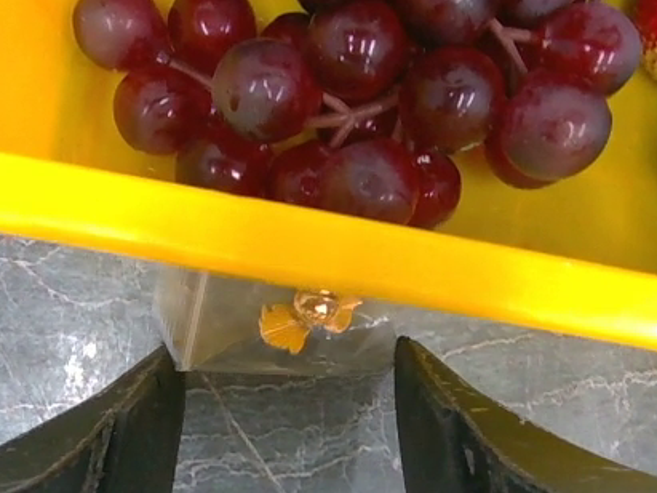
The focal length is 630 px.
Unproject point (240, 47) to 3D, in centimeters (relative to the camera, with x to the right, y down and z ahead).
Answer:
(-1.7, -3.9, 12.5)

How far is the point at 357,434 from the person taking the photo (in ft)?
0.506

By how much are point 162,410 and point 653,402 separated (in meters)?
0.126

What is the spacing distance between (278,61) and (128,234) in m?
0.051

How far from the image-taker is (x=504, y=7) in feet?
0.432

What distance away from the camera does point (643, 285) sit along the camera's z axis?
10.1 centimetres

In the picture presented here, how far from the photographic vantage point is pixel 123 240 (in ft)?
0.303

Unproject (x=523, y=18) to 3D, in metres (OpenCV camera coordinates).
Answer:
(0.040, -0.046, 0.132)

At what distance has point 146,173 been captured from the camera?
149 mm

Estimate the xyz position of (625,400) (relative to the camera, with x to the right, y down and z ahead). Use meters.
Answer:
(0.077, 0.040, 0.164)

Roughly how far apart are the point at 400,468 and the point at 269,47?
0.103 meters

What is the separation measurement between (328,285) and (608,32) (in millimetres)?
80

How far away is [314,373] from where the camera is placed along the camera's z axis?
15.4 cm

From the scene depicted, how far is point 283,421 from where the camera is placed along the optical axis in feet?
0.499

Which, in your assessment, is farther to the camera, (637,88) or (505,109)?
(637,88)

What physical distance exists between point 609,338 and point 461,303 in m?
0.026

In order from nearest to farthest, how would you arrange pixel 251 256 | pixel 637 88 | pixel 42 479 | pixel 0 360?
pixel 42 479 → pixel 251 256 → pixel 0 360 → pixel 637 88

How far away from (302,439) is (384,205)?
0.066 meters

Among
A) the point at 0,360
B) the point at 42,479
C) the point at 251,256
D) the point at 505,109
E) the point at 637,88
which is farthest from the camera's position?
the point at 637,88

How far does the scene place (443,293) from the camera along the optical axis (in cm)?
9.7

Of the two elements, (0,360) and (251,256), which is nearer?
(251,256)

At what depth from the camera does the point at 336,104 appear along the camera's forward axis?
0.445 ft

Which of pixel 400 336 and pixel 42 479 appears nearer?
pixel 42 479
